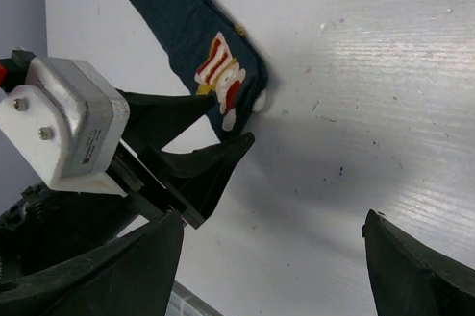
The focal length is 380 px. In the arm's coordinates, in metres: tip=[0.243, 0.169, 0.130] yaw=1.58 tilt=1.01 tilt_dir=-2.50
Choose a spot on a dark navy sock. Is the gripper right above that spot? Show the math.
Dark navy sock: at (212, 57)
Spot straight below the gripper: (412, 186)
Gap right in the picture: about -0.184 m
Gap up in the picture: about 0.100 m
Picture right, in the arm's axes = (cos(yaw), sin(yaw)) = (cos(1.58), sin(1.58)) = (-0.009, 1.000)
Picture up, in the arm's axes = (-sin(yaw), cos(yaw)) = (-1.000, -0.009)
Move = gap right * picture right + gap up * picture up = -0.184 * (-0.009, 1.000) + 0.100 * (-1.000, -0.009) = (-0.098, -0.185) m
Goal = tip + move = (0.243, 0.169) + (-0.098, -0.185) = (0.145, -0.016) m
Distance to move = sqrt((-0.098)^2 + (-0.185)^2) = 0.209 m
Lined up (within 0.02 m)? 0.209 >= 0.02, so no
